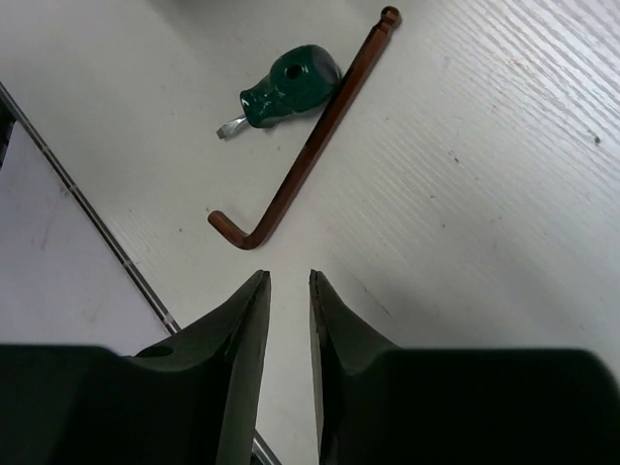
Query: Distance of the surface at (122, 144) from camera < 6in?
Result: nope
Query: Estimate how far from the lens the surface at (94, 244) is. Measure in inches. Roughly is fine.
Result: approximately 14in
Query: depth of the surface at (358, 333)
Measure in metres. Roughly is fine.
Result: approximately 0.09m
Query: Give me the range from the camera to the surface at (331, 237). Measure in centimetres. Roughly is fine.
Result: approximately 25cm
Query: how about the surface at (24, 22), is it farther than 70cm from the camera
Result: nope
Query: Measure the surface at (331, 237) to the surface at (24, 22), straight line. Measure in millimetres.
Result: approximately 365mm
